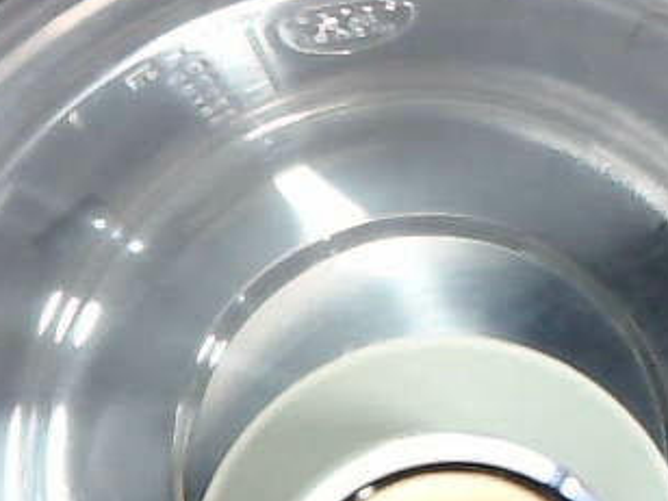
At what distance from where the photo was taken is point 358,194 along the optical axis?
0.829ft

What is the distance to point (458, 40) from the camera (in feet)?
0.651

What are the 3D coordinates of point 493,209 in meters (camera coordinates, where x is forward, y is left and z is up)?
(0.258, -0.042, 0.011)

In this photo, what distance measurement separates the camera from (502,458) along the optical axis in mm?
107

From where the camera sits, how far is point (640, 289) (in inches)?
9.98

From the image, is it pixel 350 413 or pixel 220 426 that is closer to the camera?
pixel 350 413

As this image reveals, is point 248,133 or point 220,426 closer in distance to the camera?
point 248,133

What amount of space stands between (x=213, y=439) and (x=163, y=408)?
0.052ft

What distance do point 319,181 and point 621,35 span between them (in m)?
0.086

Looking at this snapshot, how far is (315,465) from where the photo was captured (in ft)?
0.418

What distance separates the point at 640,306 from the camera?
0.255 meters

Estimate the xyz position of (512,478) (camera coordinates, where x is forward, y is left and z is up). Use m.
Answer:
(0.106, -0.020, -0.025)

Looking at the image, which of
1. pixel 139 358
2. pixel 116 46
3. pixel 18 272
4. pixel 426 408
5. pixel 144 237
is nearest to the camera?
pixel 426 408

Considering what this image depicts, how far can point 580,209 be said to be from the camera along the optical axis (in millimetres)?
247

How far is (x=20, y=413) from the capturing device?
22.3 cm

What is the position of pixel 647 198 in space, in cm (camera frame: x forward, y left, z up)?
(23.6, -7.6, 1.3)

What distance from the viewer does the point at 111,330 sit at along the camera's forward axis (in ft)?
0.789

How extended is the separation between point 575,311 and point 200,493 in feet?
0.370

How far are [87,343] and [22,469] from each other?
0.031 meters

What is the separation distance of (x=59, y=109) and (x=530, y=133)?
104mm

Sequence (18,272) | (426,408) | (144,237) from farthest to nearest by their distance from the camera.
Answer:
(144,237)
(18,272)
(426,408)

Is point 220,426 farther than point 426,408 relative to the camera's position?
Yes

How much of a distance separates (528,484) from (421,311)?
6.51 inches
